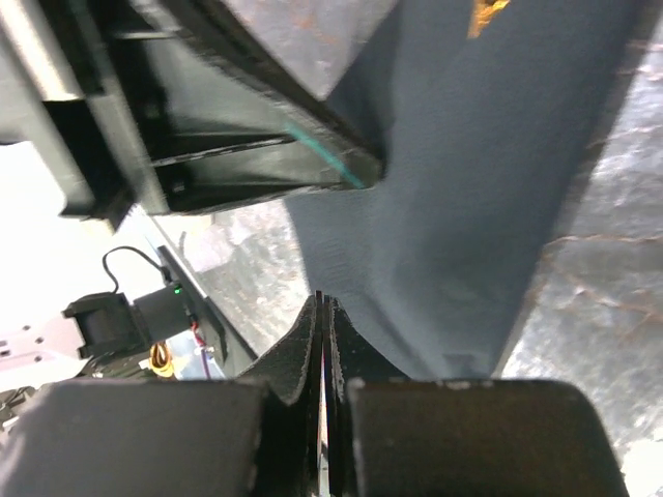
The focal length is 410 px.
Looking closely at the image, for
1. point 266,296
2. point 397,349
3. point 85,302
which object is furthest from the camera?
point 85,302

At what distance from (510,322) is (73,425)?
0.440 feet

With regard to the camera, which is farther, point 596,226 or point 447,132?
point 447,132

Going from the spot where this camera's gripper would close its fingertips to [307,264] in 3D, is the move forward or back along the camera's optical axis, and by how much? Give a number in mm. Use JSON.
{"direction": "forward", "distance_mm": 92}

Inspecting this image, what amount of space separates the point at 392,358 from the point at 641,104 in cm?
14.8

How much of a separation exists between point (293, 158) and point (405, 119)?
0.137 ft

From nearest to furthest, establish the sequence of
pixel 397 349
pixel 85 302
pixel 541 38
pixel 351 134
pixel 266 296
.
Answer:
pixel 541 38
pixel 351 134
pixel 397 349
pixel 266 296
pixel 85 302

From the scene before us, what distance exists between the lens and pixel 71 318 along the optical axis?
0.43 meters

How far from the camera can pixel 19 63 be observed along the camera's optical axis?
100 mm

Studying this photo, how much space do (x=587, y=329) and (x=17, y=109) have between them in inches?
6.70

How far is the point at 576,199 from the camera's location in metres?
0.11

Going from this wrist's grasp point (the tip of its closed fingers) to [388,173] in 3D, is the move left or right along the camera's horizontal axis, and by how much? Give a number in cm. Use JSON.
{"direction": "right", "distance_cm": 2.5}

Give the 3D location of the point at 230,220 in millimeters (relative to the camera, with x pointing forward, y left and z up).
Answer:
(321, 79, 23)

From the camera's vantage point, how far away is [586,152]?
10.0cm

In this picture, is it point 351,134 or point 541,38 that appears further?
point 351,134

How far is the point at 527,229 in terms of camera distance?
4.74 inches

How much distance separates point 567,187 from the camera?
0.351 ft

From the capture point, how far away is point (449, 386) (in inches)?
1.34

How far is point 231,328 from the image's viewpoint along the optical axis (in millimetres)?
434

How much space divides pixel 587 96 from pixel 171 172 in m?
0.13

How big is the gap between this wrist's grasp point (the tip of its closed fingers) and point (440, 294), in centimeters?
4.7

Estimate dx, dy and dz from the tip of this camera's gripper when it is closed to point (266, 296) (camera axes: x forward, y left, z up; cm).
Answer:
(16.7, 4.7, -1.6)

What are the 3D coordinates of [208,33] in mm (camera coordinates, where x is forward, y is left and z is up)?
(114, 34, 61)

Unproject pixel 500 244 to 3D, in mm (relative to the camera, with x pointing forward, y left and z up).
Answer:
(130, -55, 1)

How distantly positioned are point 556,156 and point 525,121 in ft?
0.04

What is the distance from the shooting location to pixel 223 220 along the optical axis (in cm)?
33.5

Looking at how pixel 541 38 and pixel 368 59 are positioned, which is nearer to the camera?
pixel 541 38
